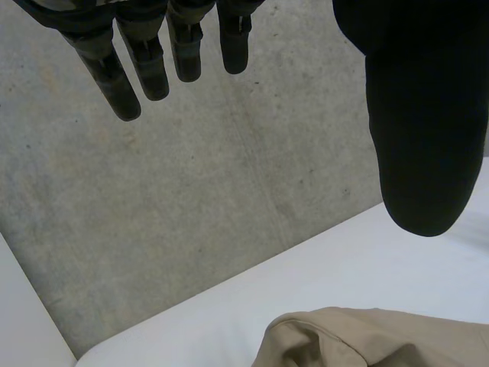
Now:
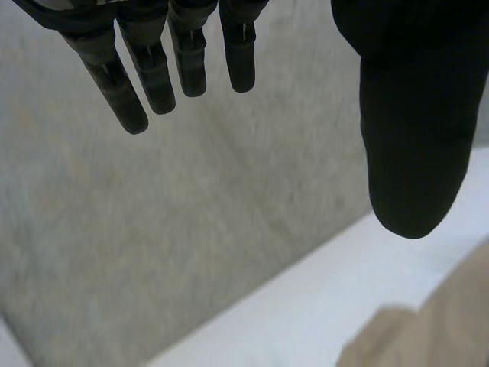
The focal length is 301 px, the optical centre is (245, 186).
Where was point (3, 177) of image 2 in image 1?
[24, 130]
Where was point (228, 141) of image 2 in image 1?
[248, 119]
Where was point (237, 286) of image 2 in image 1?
[238, 259]
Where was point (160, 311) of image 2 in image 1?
[165, 274]
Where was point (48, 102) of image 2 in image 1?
[72, 59]
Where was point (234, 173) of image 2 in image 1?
[250, 153]
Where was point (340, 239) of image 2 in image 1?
[341, 228]
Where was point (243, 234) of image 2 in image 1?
[251, 212]
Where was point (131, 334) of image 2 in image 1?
[137, 291]
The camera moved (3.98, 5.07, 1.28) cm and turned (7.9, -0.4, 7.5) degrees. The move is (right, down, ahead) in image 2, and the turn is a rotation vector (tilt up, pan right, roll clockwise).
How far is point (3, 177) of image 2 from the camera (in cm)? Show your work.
Same point in image 1: (24, 130)
Lens distortion: small
Corrected for the turn = (24, 130) rotated by (-7.9, 0.4, -7.5) degrees = (27, 201)
Parallax in x = 27 - 3 = 24 px
Pixels from centre = 27 - 245 = -218 px
Depth = (focal length * move right - pixels from centre * move ahead) / parallax = (301 * 3.98 - (-218) * 1.28) / 24 = (1197.98 - (-279.04)) / 24 = 1477.02 / 24 = 61.5 cm
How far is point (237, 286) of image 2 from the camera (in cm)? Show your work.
Same point in image 1: (238, 259)
Lens distortion: small
Corrected for the turn = (238, 259) rotated by (-7.9, 0.4, -7.5) degrees = (253, 305)
Parallax in y = 305 - 286 = 19 px
Pixels from centre = 305 - 186 = 119 px
Depth = (focal length * move down - pixels from centre * move ahead) / parallax = (301 * 5.07 - 119 * 1.28) / 19 = (1526.07 - 152.32) / 19 = 1373.75 / 19 = 72.3 cm
